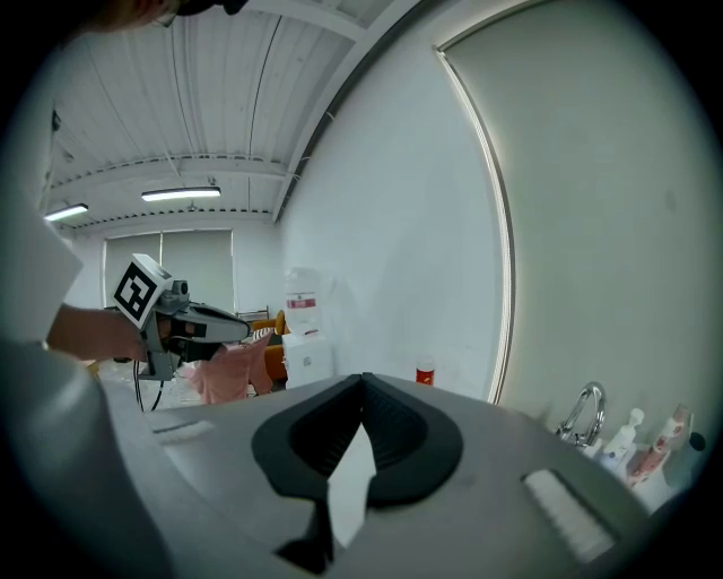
Operator: Report the depth value at the spot at pixel [382, 226].
A. 1323 millimeters
B. 469 millimeters
C. 279 millimeters
D. 788 millimeters
Robot: D. 788 millimeters
Operator: How far from the camera would you say the spot at pixel [252, 321] is?
A. 5741 millimeters
B. 3367 millimeters
Robot: B. 3367 millimeters
Operator: Which is farther away in this picture, the spot at pixel [502, 210] or the spot at pixel [273, 326]?
A. the spot at pixel [273, 326]
B. the spot at pixel [502, 210]
Robot: A. the spot at pixel [273, 326]
Operator: Where along the depth axis is the spot at pixel [318, 350], counting from the camera?
A. 578 millimeters
B. 1138 millimeters
Robot: B. 1138 millimeters
Operator: Quick one: depth of the spot at pixel [343, 197]?
A. 1082 millimeters
B. 625 millimeters
Robot: A. 1082 millimeters
Operator: Looking at this photo, what's the depth of the spot at pixel [310, 170]?
A. 1706 millimeters
B. 3179 millimeters
Robot: A. 1706 millimeters
Operator: I'm wondering how far the spot at pixel [502, 210] is from the spot at pixel [382, 226].
A. 1088 millimeters
B. 4995 millimeters
C. 2331 millimeters
D. 507 millimeters
Robot: D. 507 millimeters
